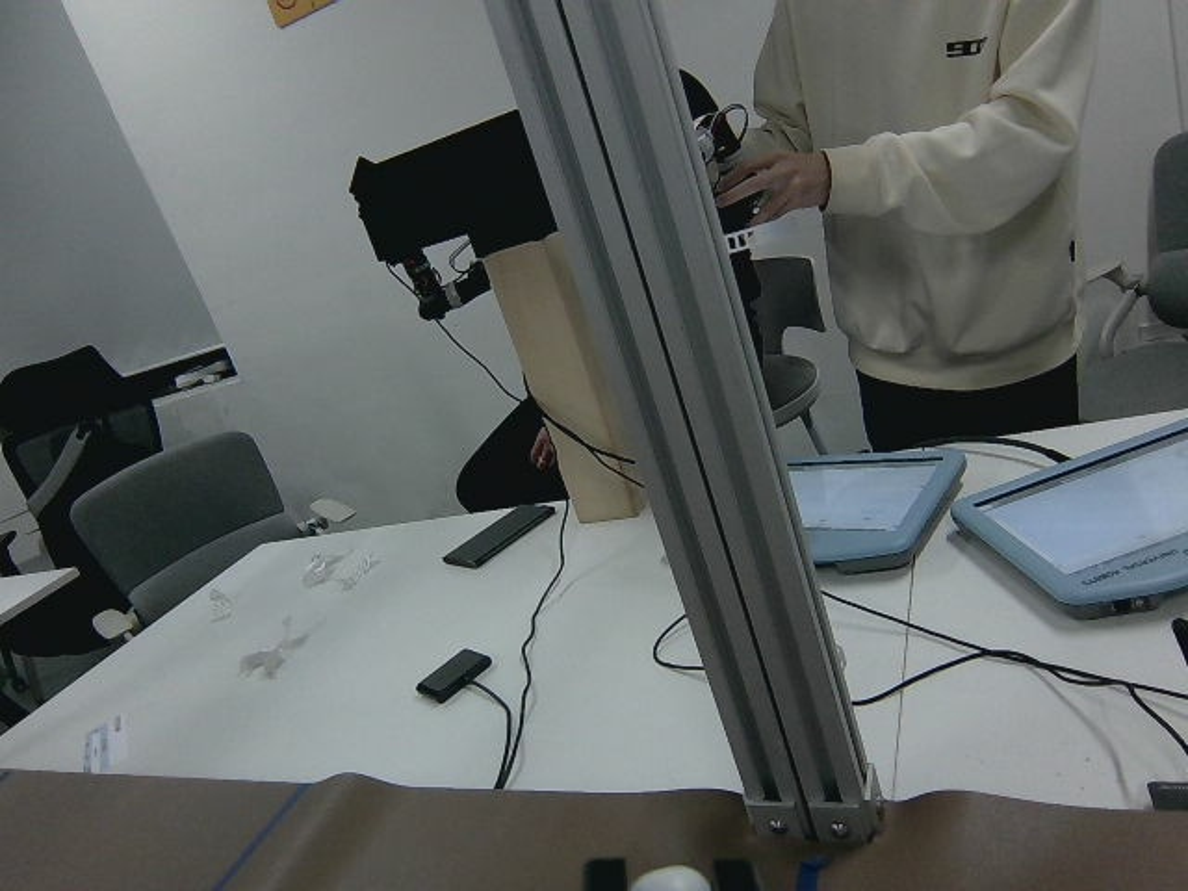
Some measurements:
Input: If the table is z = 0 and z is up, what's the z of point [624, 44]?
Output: It's 50.8 cm up.
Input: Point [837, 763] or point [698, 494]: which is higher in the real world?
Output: It's point [698, 494].
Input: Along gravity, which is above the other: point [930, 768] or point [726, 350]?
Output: Point [726, 350] is higher.
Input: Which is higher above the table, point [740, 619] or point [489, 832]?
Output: It's point [740, 619].
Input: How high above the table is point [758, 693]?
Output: Its height is 20.2 cm.
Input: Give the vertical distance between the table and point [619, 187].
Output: Its height is 45.7 cm.
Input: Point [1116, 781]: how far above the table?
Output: It's 0.0 cm up.
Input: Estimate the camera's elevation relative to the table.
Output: It's 47.4 cm up.
